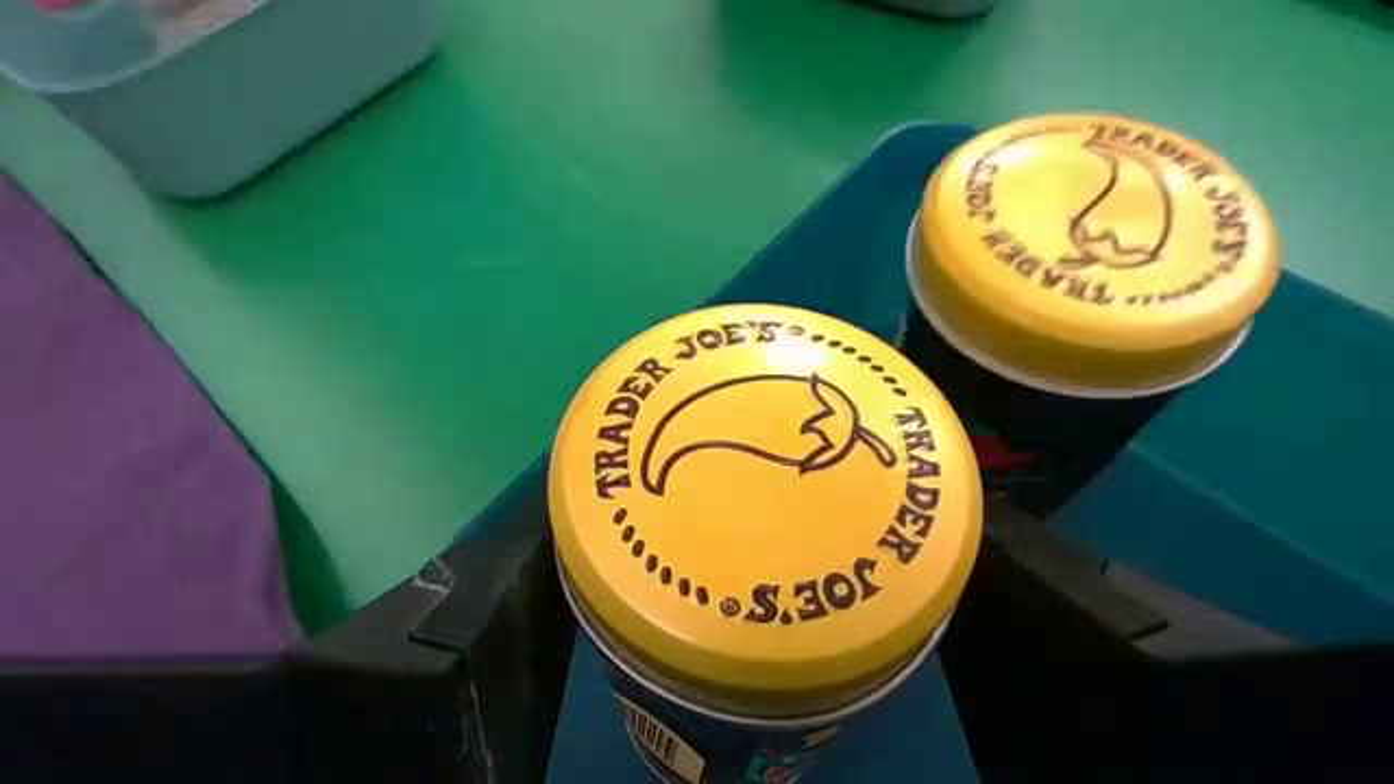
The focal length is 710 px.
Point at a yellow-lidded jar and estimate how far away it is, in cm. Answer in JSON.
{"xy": [761, 506], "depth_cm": 7.6}
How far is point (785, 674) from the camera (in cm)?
6.6
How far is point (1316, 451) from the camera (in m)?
0.168
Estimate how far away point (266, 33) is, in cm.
24.6
